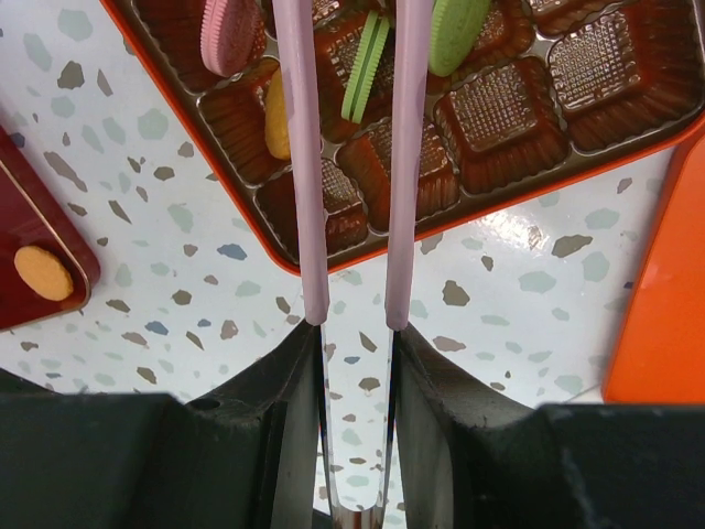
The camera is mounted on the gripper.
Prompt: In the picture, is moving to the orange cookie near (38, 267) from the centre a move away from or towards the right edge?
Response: away from

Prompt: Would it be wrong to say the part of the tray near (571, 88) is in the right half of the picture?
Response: no

